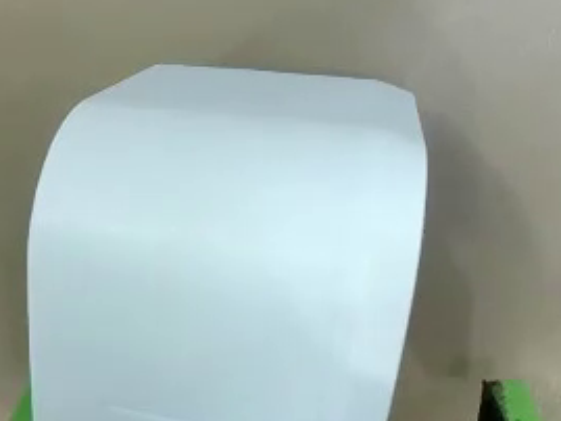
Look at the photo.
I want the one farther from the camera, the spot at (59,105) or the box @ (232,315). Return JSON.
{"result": "spot at (59,105)"}
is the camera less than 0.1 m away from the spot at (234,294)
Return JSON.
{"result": true}
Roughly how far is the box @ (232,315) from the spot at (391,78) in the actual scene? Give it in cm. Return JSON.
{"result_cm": 7.4}
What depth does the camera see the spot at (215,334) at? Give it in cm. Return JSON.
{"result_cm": 8.8}
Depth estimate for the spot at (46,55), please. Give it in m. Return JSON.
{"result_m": 0.150}
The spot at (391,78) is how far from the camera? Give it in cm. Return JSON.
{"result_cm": 14.5}
